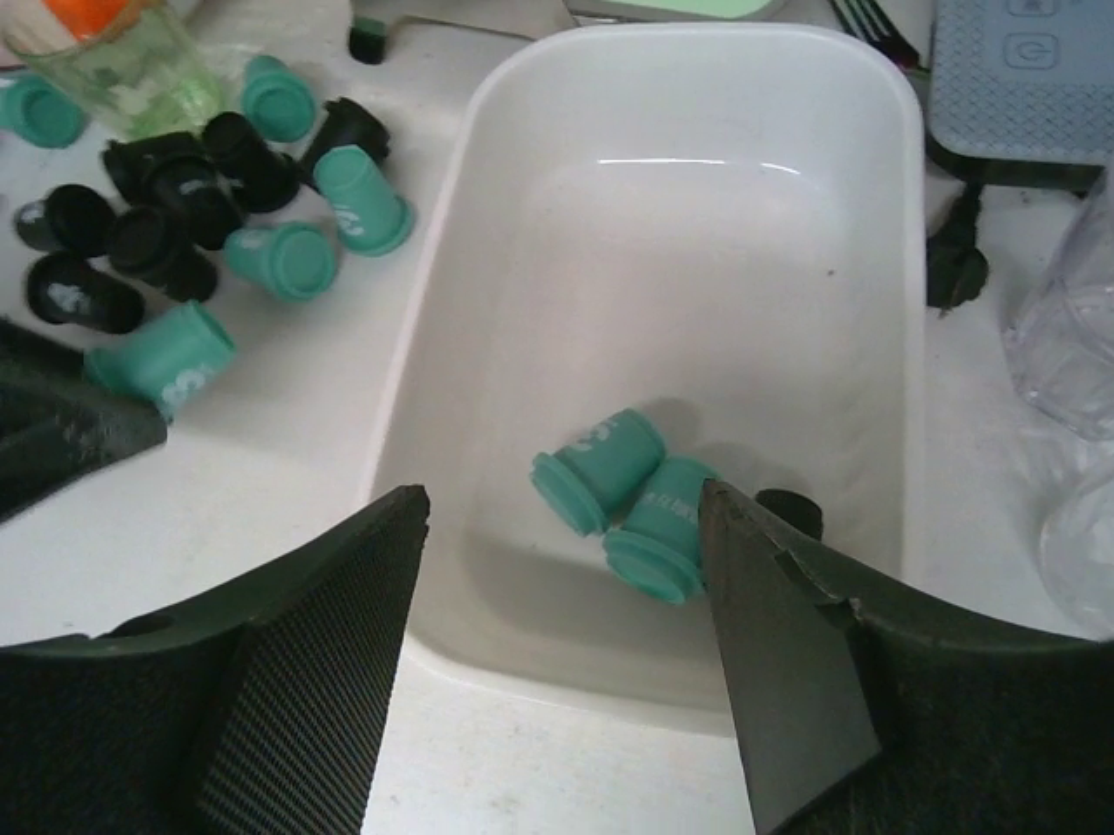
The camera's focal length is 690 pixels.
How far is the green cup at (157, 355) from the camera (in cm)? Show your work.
Actual size ≈ 2.8 cm
Edge pixels: (136, 330), (191, 395)
Size in pixels = sqrt((191 - 136)^2 + (395 - 330)^2) = 85 px
Distance from the camera = focal length * actual size / size in pixels = 690 * 2.8 / 85 = 22.7 cm
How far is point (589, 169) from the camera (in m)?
0.311
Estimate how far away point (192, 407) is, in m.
0.310
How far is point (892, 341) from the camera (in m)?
0.212
